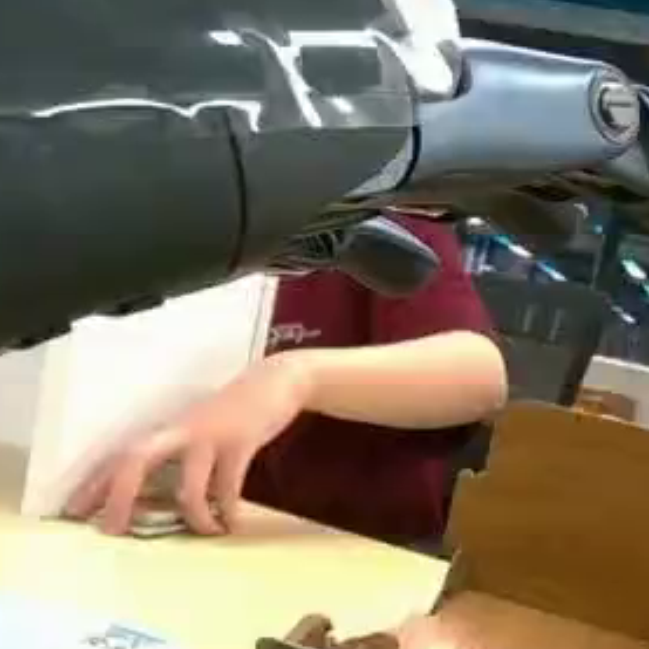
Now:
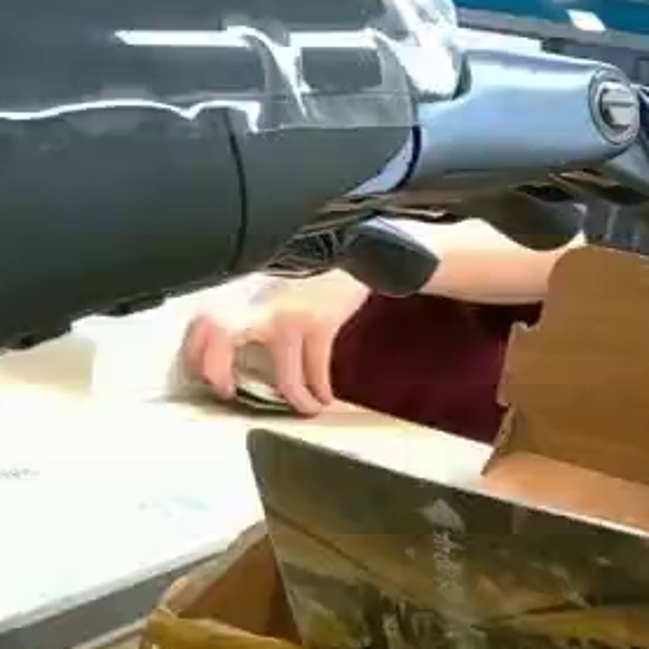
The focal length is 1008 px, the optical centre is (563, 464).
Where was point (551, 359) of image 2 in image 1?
[497, 505]
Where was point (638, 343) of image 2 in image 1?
[576, 491]
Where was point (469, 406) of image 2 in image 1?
[396, 515]
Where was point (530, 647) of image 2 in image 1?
out of view
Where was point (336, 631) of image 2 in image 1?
out of view
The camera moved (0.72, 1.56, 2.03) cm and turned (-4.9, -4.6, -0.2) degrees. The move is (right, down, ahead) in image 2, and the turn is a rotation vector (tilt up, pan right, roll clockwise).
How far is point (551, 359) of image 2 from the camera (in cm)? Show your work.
In image 1: (497, 505)
Lens distortion: small
With the camera's turn undone = (497, 505) rotated by (4.9, 4.6, 0.2) degrees = (578, 419)
Disparity in y = 419 − 359 = 60 px
Pixels from centre = 419 − 464 = -45 px
Depth = (focal length × move down − pixels from centre × move ahead) ÷ disparity = (1008 × 1.56 − (-45) × 2.03) ÷ 60 = (1572.48 − (-91.35)) ÷ 60 = 1663.83 ÷ 60 = 27.7 cm
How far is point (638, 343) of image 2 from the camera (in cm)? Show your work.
In image 1: (576, 491)
Lens distortion: small
With the camera's turn undone = (576, 491) rotated by (4.9, 4.6, 0.2) degrees = (657, 405)
Disparity in y = 405 − 343 = 62 px
Pixels from centre = 405 − 464 = -59 px
Depth = (focal length × move down − pixels from centre × move ahead) ÷ disparity = (1008 × 1.56 − (-59) × 2.03) ÷ 62 = (1572.48 − (-119.77)) ÷ 62 = 1692.25 ÷ 62 = 27.3 cm
